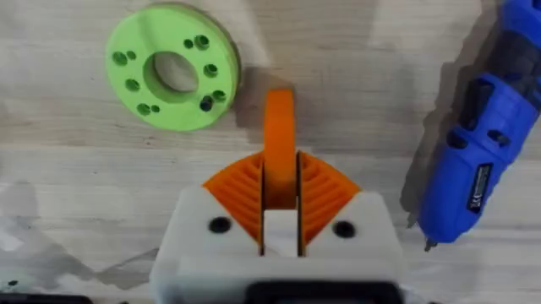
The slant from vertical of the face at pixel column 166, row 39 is 88°.
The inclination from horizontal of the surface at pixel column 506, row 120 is 11°.
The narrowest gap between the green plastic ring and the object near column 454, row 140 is 16.0 centimeters.
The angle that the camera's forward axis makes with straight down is 35°.
